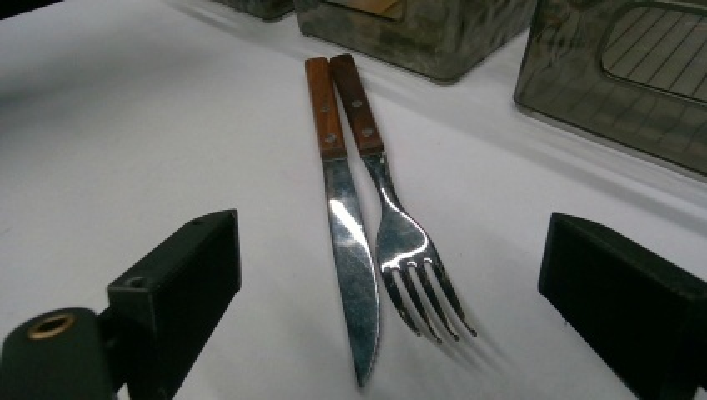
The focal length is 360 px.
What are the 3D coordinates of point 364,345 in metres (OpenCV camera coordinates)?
(0.004, 0.049, 0.123)

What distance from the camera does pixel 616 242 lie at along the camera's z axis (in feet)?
0.231

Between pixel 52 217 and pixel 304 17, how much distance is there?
214mm

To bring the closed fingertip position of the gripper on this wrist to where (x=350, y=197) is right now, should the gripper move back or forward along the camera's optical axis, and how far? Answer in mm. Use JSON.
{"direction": "forward", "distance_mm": 54}

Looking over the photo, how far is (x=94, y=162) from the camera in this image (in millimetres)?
216

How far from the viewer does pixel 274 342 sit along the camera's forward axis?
0.422ft

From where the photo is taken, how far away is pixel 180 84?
26.7 cm

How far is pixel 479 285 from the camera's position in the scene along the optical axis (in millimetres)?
133

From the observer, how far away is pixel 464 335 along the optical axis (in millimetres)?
122

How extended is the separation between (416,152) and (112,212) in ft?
0.521

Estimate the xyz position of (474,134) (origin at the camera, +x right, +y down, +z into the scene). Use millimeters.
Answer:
(64, -35, 190)

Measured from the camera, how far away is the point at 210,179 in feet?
0.630

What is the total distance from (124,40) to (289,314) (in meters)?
0.339

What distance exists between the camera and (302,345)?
0.415 ft

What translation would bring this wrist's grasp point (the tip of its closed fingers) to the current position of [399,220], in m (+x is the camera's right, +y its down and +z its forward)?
(0.011, 0.002, 0.044)

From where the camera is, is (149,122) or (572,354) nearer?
(572,354)

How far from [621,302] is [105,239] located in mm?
199

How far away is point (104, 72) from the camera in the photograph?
0.298 m

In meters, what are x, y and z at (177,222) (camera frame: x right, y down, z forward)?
(-0.085, 0.011, 0.174)

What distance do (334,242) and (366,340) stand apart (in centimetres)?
4.4

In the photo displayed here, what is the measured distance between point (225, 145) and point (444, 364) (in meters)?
0.162

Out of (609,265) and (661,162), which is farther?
(661,162)

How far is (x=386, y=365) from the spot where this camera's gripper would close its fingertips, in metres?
0.048

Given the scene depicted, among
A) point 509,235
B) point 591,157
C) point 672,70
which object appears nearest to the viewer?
point 509,235

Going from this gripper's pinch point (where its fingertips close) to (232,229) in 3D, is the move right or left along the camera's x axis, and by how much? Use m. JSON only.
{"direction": "left", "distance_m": 0.038}

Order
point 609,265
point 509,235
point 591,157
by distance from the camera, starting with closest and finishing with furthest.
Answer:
point 609,265
point 509,235
point 591,157

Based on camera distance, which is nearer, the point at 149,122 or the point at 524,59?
the point at 524,59
